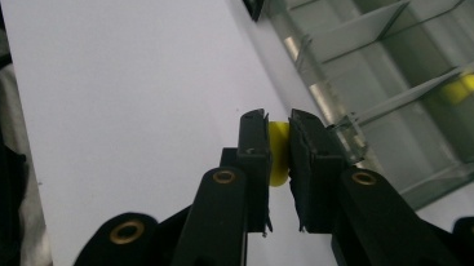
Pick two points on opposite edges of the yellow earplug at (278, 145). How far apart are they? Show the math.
Actual size ≈ 2.1 cm
Opposite edges: (278, 122), (278, 185)
Size in pixels = 185 - 122 = 63 px
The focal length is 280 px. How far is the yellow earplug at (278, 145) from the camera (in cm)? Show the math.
Distance = focal length × actual size / size in pixels = 280 × 2.1 / 63 = 9.3 cm
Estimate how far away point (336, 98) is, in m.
0.144
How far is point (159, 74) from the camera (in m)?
0.194
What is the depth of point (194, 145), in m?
0.178
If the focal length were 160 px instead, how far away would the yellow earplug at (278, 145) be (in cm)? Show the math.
Distance = focal length × actual size / size in pixels = 160 × 2.1 / 63 = 5.3 cm
